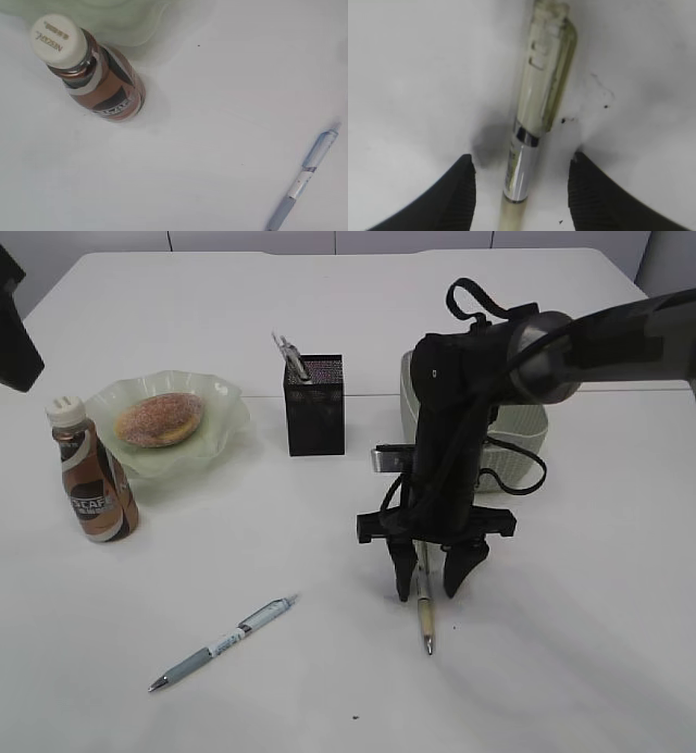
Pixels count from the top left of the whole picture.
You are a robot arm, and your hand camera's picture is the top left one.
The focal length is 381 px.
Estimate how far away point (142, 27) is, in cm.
38.8
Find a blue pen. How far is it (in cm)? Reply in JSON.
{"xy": [302, 183], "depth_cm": 39.6}
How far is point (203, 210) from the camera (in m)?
0.403
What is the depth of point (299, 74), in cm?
41.0
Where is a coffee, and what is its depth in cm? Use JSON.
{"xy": [103, 78], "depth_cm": 29.5}
